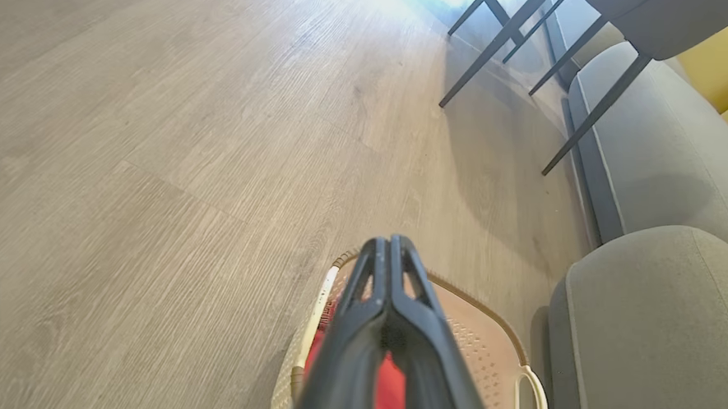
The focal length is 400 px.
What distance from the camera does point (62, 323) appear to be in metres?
0.435

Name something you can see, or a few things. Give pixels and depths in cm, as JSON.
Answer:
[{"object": "basket", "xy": [491, 341], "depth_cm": 54.0}]

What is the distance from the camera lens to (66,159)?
1.766 feet

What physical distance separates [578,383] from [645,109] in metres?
0.983

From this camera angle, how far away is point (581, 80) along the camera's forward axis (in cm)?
156.3

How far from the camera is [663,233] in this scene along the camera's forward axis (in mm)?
623

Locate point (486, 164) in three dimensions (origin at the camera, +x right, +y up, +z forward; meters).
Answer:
(0.327, 0.108, 1.050)

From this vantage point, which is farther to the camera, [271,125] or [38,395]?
[271,125]

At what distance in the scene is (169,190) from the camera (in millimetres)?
580

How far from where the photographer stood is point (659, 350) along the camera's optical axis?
513 mm

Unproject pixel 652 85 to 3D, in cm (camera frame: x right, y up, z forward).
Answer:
(93.0, 38.5, 120.0)

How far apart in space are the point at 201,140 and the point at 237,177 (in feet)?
0.276

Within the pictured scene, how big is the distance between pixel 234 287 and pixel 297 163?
0.869ft

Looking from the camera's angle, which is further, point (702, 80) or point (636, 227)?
point (702, 80)

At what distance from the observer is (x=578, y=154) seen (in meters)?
1.399

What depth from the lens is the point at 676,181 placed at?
3.085ft

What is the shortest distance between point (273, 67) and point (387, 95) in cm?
28.8

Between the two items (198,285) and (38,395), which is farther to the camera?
(198,285)
